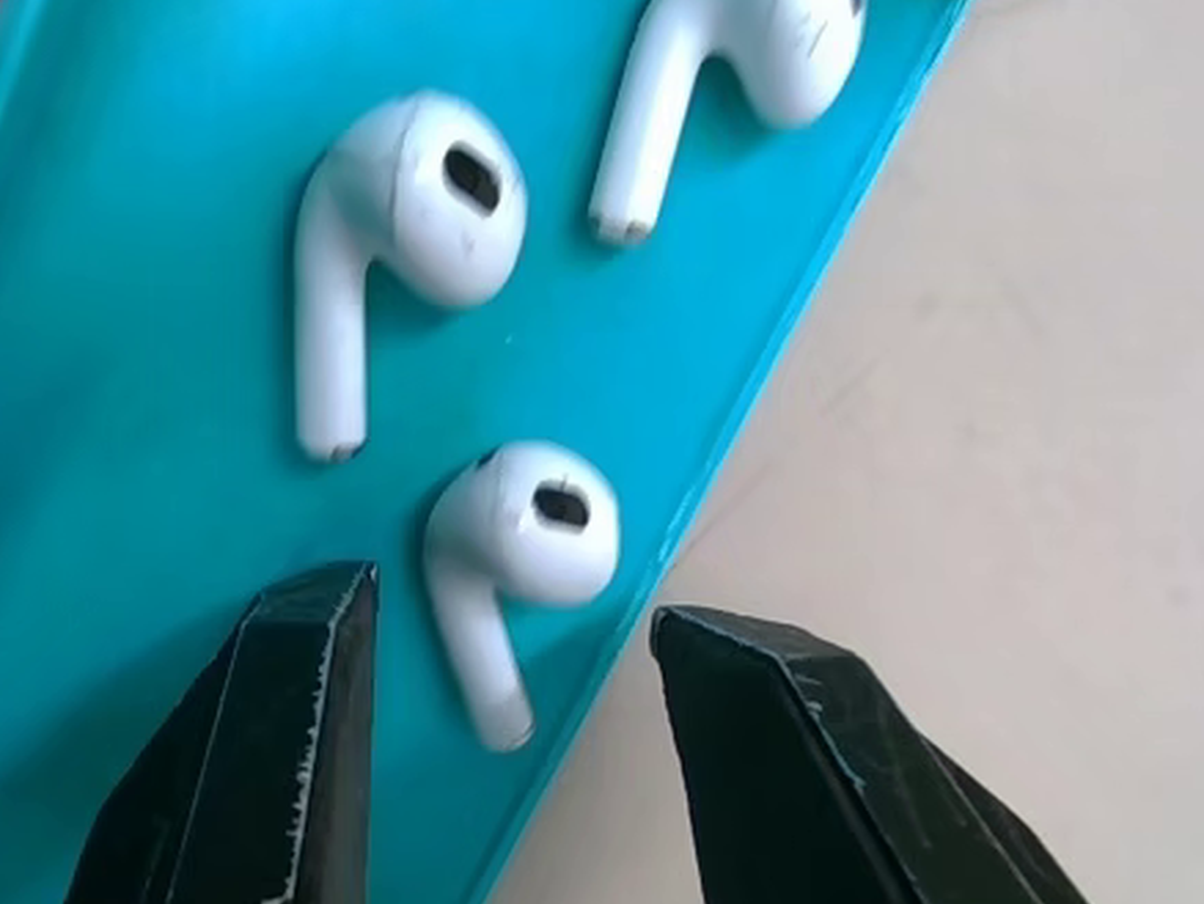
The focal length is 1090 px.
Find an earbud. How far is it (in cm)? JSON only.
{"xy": [523, 526], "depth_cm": 9.5}
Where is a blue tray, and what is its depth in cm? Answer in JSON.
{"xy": [64, 484], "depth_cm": 8.7}
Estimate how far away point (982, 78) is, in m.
0.114
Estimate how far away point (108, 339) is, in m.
0.085
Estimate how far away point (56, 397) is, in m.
0.084
